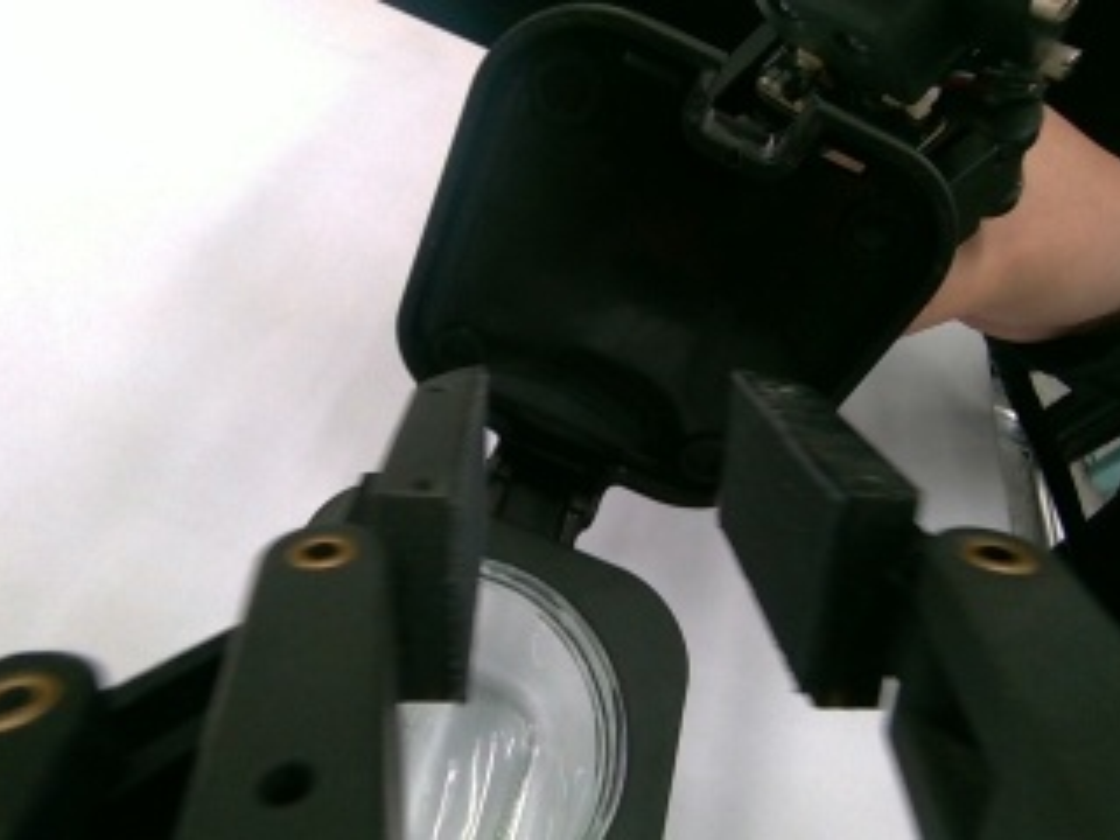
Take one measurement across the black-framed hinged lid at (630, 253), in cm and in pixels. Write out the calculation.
Physical size ≈ 7.1 cm
Edge pixels: (449, 163), (862, 370)
Apparent size = sqrt((862 - 449)^2 + (370 - 163)^2) = 462 px
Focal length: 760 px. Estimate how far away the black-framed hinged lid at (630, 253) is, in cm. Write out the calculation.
Depth = focal length * physical size / apparent size = 760 * 7.1 / 462 = 11.7 cm
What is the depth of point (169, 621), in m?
0.191
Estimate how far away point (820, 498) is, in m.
0.076
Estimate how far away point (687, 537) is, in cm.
25.1
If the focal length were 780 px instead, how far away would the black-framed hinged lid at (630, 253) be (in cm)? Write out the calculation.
Depth = focal length * physical size / apparent size = 780 * 7.1 / 462 = 12.0 cm
